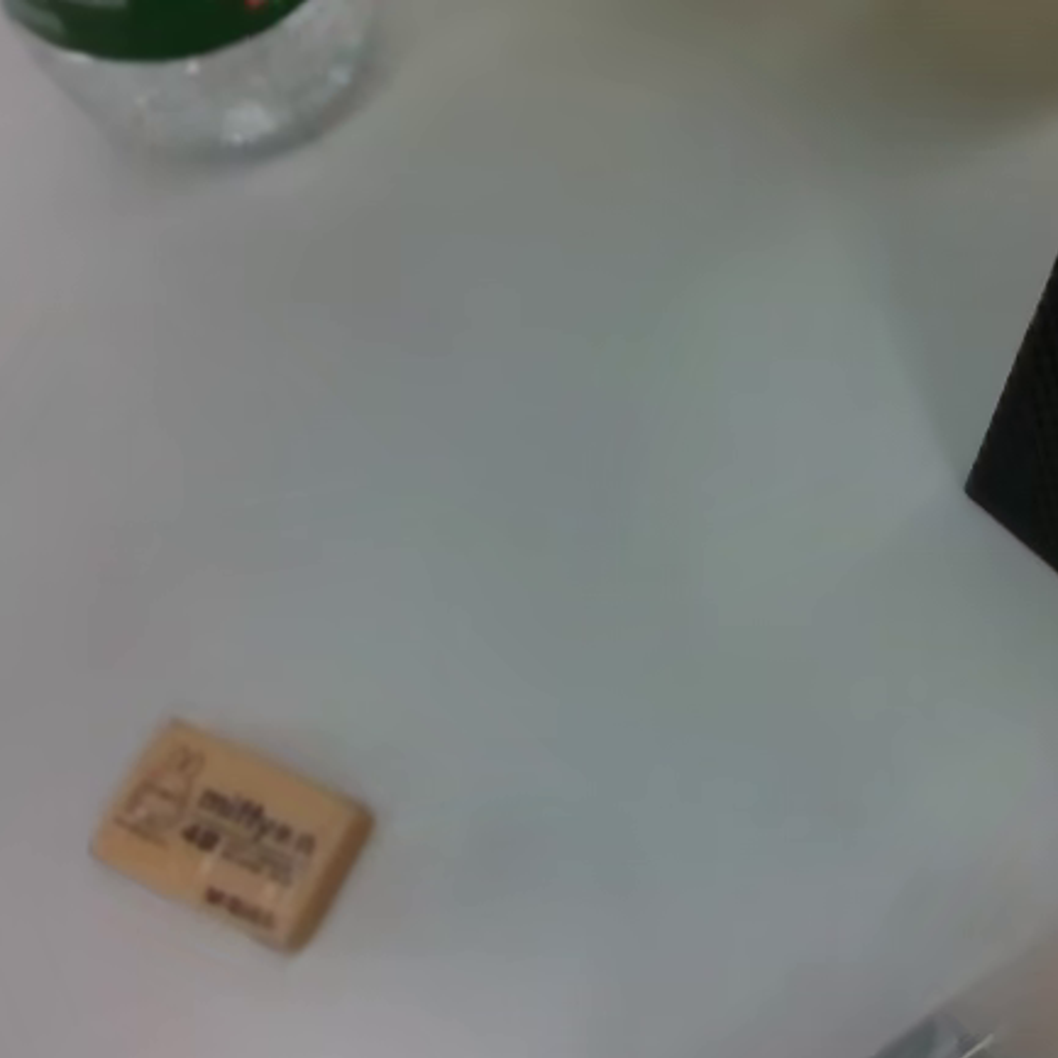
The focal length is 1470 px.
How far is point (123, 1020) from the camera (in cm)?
20.7
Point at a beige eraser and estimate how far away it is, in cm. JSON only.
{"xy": [216, 829], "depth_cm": 20.5}
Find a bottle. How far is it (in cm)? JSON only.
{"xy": [184, 74], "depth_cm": 23.3}
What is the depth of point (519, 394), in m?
0.242
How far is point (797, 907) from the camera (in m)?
0.213
